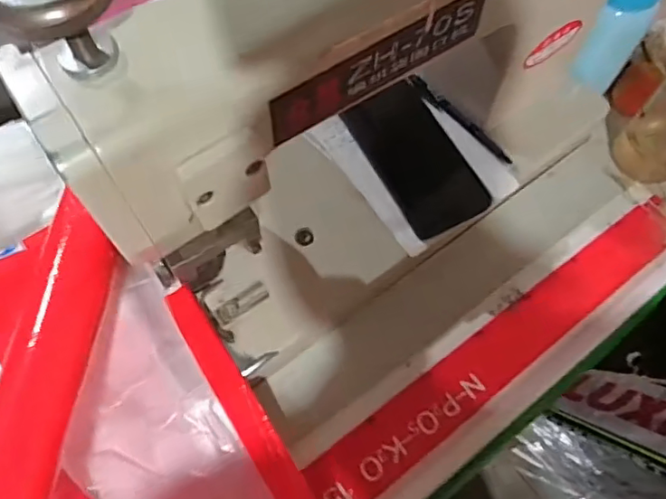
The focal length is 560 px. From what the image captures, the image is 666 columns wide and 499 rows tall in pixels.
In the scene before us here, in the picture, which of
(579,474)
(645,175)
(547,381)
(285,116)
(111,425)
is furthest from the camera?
(579,474)

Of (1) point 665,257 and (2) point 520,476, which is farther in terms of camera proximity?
(2) point 520,476

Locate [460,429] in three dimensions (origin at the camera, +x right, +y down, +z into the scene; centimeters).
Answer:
(10.4, 14.7, 48.6)

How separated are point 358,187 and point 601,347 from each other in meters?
0.251

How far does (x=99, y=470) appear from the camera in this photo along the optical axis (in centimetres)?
44.4

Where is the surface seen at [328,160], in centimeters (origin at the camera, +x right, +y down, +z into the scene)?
(-0.6, -8.5, 51.9)

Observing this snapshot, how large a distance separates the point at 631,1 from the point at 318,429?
477mm

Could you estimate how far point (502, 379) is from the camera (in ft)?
1.643

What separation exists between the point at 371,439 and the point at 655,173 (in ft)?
1.239

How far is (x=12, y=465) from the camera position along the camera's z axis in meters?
0.300

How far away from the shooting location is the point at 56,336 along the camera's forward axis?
0.346 metres

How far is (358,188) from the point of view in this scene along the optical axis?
1.676 feet

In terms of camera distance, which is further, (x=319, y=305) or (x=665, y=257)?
(x=665, y=257)

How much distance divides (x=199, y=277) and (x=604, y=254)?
37.6cm

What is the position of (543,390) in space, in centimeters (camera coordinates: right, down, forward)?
(17.7, 11.7, 49.5)

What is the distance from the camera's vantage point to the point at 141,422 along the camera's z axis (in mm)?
444

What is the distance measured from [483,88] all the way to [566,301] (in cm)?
20.8

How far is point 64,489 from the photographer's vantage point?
0.413 m

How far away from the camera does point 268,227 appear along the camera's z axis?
1.623ft

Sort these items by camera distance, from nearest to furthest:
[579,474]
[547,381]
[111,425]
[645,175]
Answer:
1. [111,425]
2. [547,381]
3. [645,175]
4. [579,474]

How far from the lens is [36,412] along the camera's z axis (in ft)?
1.048

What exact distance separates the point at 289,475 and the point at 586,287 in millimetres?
313

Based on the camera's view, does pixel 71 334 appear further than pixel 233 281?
No
